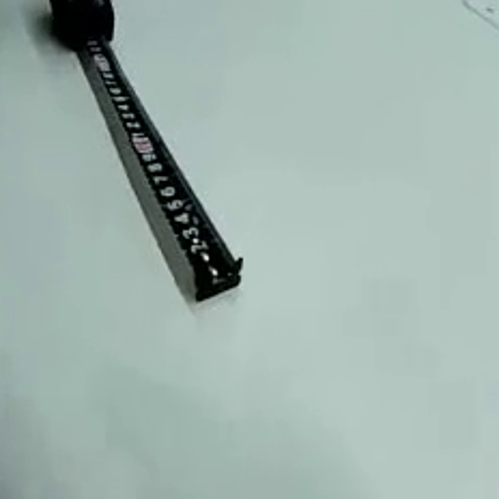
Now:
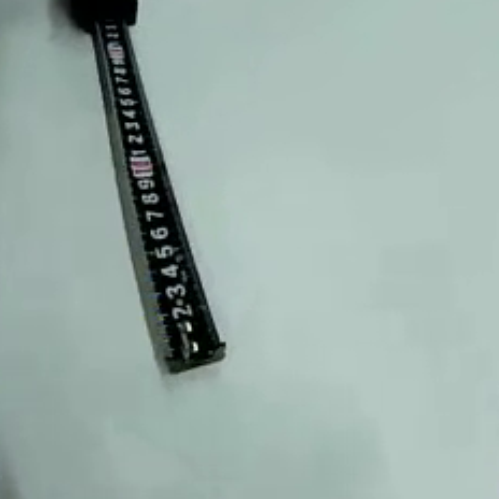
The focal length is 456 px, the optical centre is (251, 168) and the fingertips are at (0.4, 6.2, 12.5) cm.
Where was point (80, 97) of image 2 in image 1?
[74, 106]
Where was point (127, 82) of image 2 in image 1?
[117, 86]
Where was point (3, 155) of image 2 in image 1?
[11, 153]
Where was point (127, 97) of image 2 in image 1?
[120, 98]
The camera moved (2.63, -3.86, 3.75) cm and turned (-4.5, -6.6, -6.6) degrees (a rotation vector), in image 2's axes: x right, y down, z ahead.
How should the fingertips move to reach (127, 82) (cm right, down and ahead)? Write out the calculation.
Match in image 1: (117, 86)
Lens distortion: small
Corrected for the turn = (117, 86) rotated by (4.5, 6.6, 6.6) degrees = (183, 39)
Disparity in x = 183 - 127 = 56 px
Pixels from centre = 183 - 251 = -68 px
Depth = (focal length * move right - pixels from centre * move ahead) / disparity = (456 * 2.63 - (-68) * 3.75) / 56 = (1199.28 - (-255)) / 56 = 1454.28 / 56 = 26.0 cm
Right of the camera ~ -7.3 cm
Down from the camera ~ -5.1 cm
Offset = (right, down, depth) - fingertips = (-7.3, -5.1, 26.0) - (0.4, 6.2, 12.5) = (-7.7, -11.3, 13.5) cm
Between the fingers? no
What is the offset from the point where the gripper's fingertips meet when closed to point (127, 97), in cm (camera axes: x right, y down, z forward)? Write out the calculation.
Match in image 1: (120, 98)
Lens distortion: small
Corrected for the turn = (120, 98) rotated by (4.5, 6.6, 6.6) degrees = (184, 52)
Disparity in x = 184 - 127 = 57 px
Pixels from centre = 184 - 251 = -67 px
Depth = (focal length * move right - pixels from centre * move ahead) / disparity = (456 * 2.63 - (-67) * 3.75) / 57 = (1199.28 - (-251.25)) / 57 = 1450.53 / 57 = 25.4 cm
Right of the camera ~ -7.1 cm
Down from the camera ~ -4.1 cm
Offset = (right, down, depth) - fingertips = (-7.1, -4.1, 25.4) - (0.4, 6.2, 12.5) = (-7.5, -10.3, 12.9) cm
Between the fingers? no
